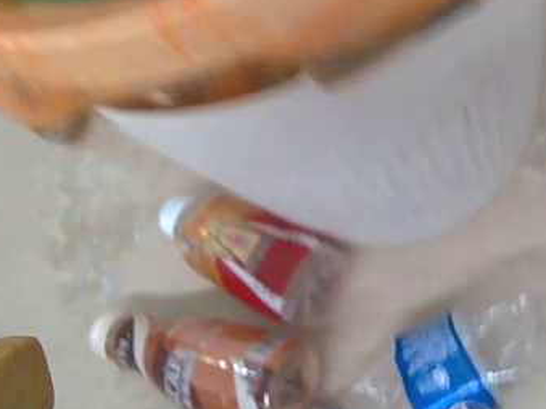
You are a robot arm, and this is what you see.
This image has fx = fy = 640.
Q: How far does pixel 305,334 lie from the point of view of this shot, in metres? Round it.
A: 0.43 m.
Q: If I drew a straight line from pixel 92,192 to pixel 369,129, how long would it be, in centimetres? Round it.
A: 36 cm.
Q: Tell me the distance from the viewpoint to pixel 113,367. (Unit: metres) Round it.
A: 0.49 m.
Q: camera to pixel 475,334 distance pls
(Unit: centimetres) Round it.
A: 35 cm.
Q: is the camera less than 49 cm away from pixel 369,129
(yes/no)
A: Yes.
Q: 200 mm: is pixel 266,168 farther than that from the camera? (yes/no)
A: Yes.
